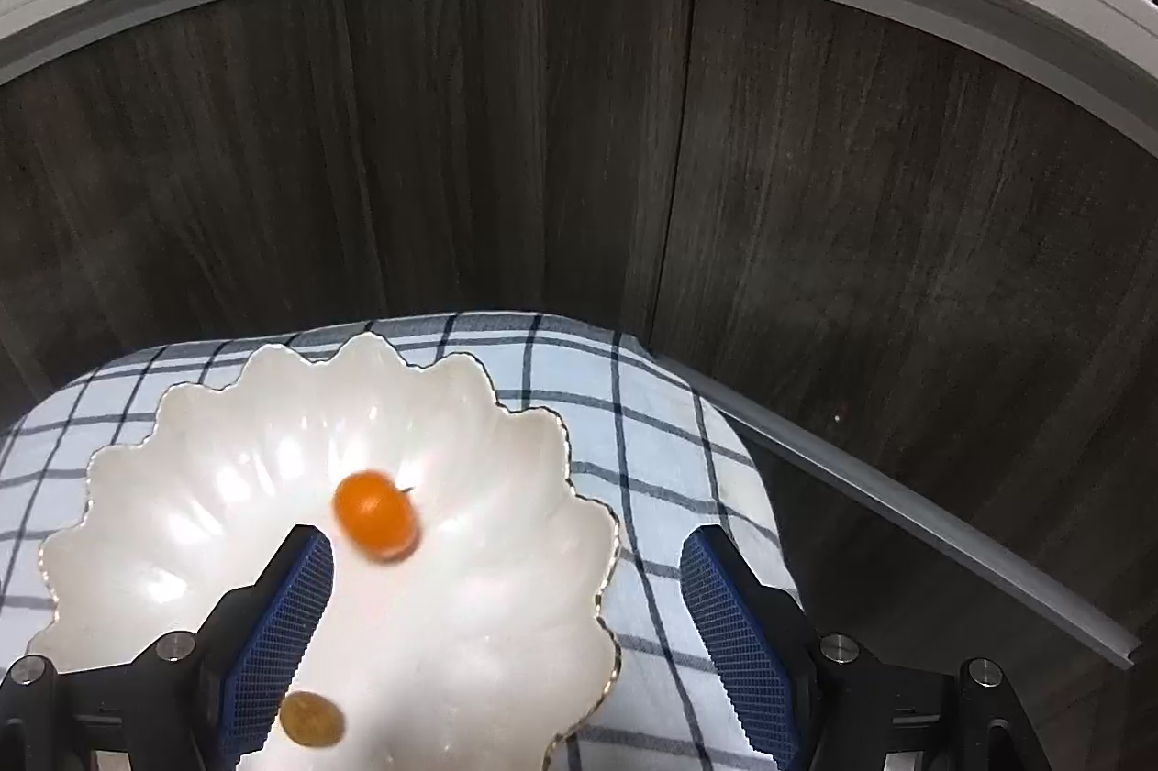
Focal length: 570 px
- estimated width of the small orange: 49 millimeters.
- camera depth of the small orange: 263 millimeters.
